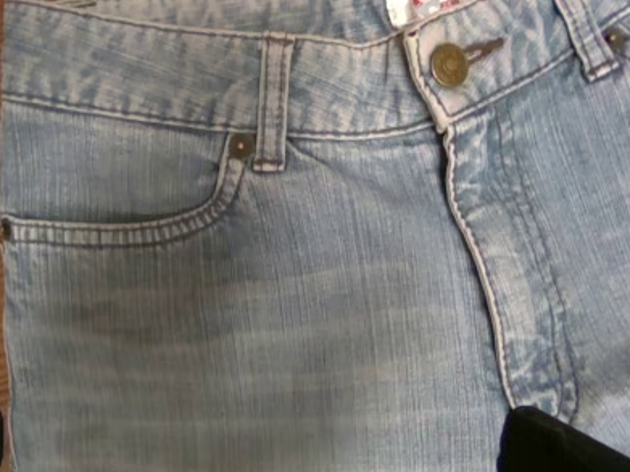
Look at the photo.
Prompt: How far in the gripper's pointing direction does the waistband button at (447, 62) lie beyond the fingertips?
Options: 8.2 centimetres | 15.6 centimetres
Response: 15.6 centimetres

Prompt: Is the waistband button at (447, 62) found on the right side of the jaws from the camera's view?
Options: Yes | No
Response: Yes

